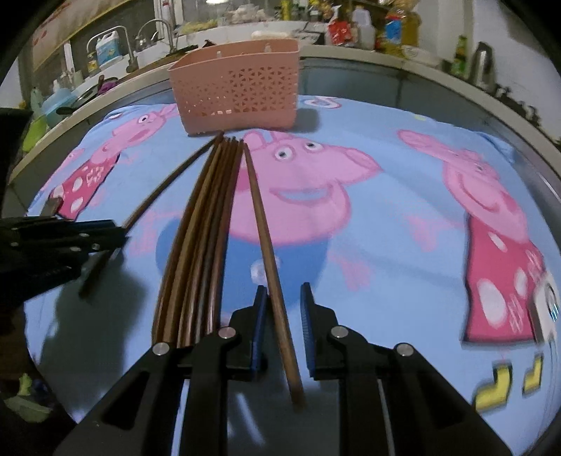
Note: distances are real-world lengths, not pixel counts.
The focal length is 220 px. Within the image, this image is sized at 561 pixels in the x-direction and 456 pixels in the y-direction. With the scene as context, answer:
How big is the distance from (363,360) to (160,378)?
0.07m

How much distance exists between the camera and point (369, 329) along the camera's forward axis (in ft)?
0.37

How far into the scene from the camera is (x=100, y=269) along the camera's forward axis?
141 mm

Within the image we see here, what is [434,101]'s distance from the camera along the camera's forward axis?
0.43 m

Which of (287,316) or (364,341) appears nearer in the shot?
(364,341)

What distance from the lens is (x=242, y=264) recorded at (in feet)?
0.47

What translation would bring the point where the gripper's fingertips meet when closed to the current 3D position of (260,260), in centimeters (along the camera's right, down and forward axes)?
(-1.6, -2.3, 1.4)

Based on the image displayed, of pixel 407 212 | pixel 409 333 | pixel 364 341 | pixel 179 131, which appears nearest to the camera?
pixel 364 341

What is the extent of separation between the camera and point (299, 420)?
0.285ft

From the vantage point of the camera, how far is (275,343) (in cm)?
11.3

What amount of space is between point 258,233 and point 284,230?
0.063 ft

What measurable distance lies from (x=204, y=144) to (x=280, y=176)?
0.396ft

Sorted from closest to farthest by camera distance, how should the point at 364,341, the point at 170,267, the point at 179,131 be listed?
the point at 364,341
the point at 170,267
the point at 179,131

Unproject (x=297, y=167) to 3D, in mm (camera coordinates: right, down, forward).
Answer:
(14, -68, 196)

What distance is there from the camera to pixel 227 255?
0.15m

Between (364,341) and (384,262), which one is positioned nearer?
(364,341)

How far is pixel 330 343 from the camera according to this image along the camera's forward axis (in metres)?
0.08

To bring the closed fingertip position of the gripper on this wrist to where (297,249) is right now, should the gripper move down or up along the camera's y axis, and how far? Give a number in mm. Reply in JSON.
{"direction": "up", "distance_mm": 30}

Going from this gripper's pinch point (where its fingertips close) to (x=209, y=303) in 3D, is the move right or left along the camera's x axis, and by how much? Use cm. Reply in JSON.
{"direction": "left", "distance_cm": 4.6}

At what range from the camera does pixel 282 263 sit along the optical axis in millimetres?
142

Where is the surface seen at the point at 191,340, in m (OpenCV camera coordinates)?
(-0.053, 0.058, 0.108)

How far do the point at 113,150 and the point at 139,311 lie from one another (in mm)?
325

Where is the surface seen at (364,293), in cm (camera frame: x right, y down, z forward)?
(5.2, 3.4, 12.7)

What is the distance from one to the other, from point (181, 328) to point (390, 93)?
2.870 ft

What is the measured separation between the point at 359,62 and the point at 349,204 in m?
0.66

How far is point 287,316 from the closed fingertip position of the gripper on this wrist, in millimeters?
12

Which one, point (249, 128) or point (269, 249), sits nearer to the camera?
point (269, 249)
